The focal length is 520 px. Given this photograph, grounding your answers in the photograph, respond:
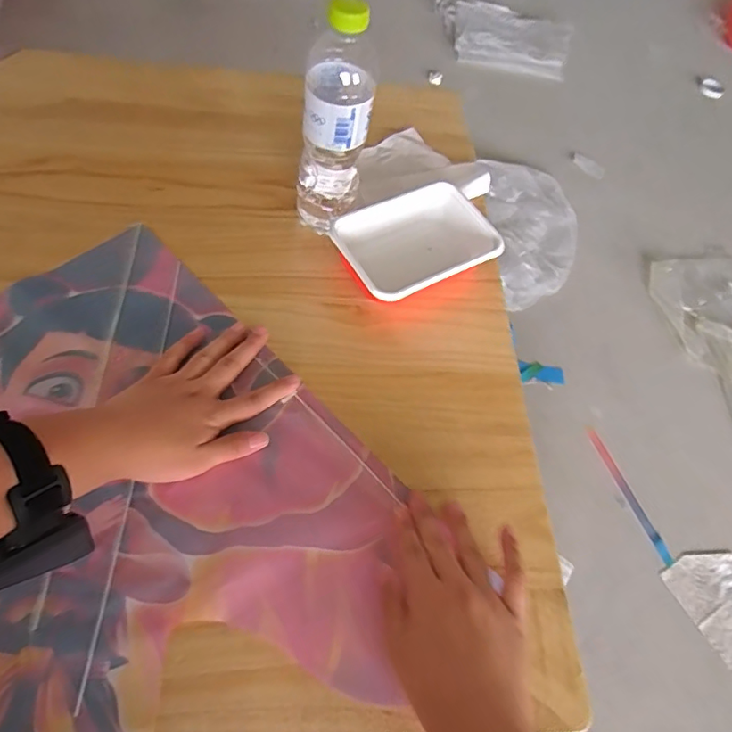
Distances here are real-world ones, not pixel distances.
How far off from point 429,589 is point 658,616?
2.497 feet

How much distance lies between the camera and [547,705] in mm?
400

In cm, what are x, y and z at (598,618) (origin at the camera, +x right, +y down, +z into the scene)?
(40.2, 44.0, 92.3)

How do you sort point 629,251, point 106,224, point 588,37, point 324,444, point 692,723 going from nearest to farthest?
point 324,444 → point 106,224 → point 692,723 → point 629,251 → point 588,37

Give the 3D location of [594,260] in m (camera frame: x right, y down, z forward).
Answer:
(0.555, -0.258, 1.303)

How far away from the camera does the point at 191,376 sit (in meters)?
0.436

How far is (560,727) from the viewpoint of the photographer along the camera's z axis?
39.7 centimetres

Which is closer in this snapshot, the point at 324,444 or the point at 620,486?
the point at 324,444

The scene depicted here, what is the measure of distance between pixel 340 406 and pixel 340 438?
3.1 centimetres

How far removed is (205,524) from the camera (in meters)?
0.410

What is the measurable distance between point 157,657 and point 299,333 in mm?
290

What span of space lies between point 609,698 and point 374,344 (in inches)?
30.74

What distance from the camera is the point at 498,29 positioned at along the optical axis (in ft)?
5.601

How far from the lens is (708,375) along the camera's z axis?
1208mm

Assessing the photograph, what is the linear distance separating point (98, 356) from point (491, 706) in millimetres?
412

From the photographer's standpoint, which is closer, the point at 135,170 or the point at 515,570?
the point at 515,570

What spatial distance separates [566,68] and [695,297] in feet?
2.849

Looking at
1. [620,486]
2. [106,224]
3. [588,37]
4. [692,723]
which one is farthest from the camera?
[588,37]

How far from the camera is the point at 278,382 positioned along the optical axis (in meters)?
0.461

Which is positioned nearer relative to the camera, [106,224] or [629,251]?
[106,224]

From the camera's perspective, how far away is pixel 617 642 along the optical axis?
90.8cm

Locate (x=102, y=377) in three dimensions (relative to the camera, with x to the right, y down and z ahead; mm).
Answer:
(-237, 10, 449)

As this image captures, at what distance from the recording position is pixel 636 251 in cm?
134.7
